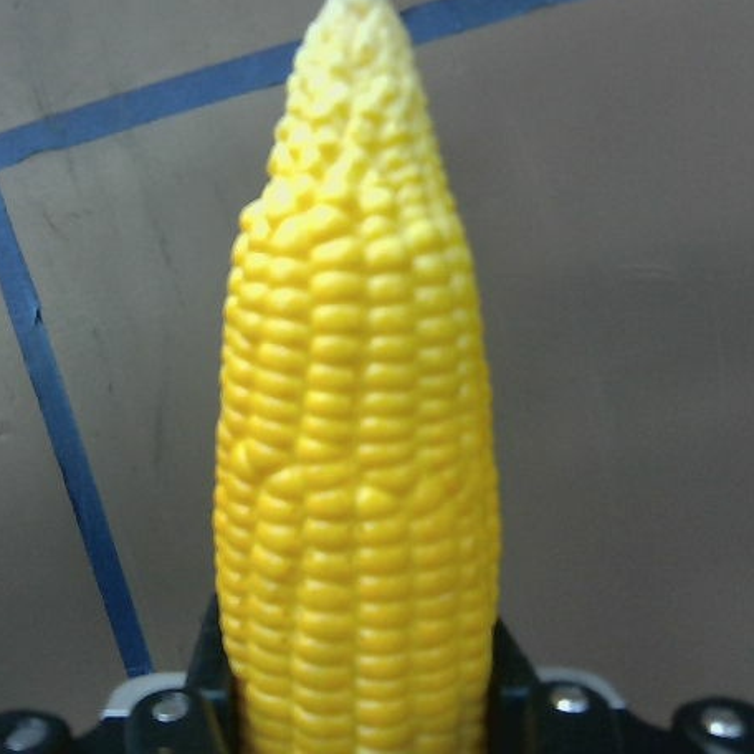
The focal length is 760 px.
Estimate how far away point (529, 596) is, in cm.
24.0
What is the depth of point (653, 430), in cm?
22.5
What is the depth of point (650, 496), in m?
0.23
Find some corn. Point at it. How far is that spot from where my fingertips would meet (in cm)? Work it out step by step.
Where the fingertips would meet: at (344, 634), depth ≈ 16.0 cm
Corn: at (356, 481), depth ≈ 10.5 cm
Ahead = object depth − fingertip depth = 10.5 − 16.0 = -5.5 cm
Right of the fingertips ≈ -0.2 cm
Down from the fingertips ≈ -4.1 cm
Total distance = √(ahead² + right² + down²) = √((-5.5)² + (-0.2)² + (-4.1)²) = 6.9 cm
